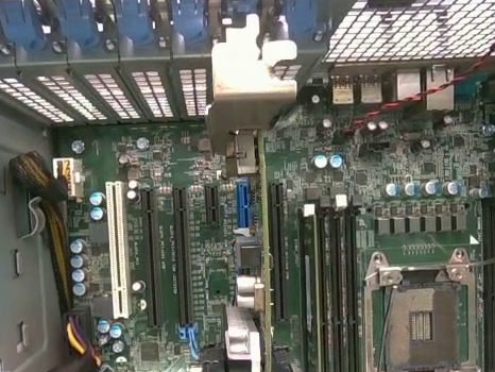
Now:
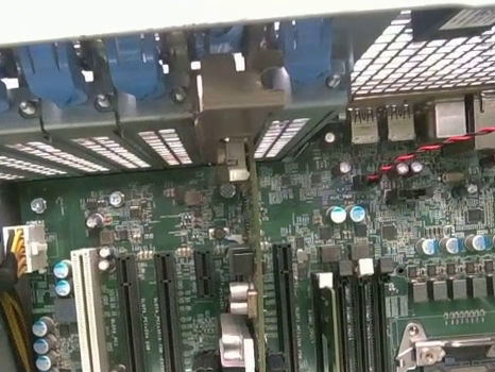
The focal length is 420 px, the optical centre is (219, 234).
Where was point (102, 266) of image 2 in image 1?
[131, 195]
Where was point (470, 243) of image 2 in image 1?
[423, 188]
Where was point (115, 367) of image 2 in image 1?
[136, 281]
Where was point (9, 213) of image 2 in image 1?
[52, 152]
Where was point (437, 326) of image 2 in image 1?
[396, 256]
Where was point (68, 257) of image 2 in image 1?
[102, 188]
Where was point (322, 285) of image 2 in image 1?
[306, 214]
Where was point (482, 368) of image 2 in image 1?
[431, 290]
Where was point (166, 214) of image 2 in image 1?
[182, 157]
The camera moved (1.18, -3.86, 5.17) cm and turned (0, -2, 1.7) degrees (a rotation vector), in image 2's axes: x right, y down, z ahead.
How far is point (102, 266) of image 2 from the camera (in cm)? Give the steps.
Same point in image 1: (131, 195)
Lens distortion: small
Without the rotation = (131, 195) rotated by (0, 2, -1.7) degrees = (145, 198)
Parallax in y = 198 - 266 = -68 px
Pixels from centre = 198 - 234 = -36 px
Depth = (focal length * move down - pixels from centre * move ahead) / parallax = (420 * (-3.86) - (-36) * 5.17) / (-68) = (-1621.2 - (-186.12)) / (-68) = -1435.08 / (-68) = 21.1 cm
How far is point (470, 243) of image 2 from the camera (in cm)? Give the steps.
Same point in image 1: (423, 188)
Lens distortion: small
Without the rotation = (423, 188) rotated by (0, 2, -1.7) degrees = (440, 181)
Parallax in y = 181 - 243 = -62 px
Pixels from centre = 181 - 234 = -53 px
Depth = (focal length * move down - pixels from centre * move ahead) / parallax = (420 * (-3.86) - (-53) * 5.17) / (-62) = (-1621.2 - (-274.01)) / (-62) = -1347.19 / (-62) = 21.7 cm
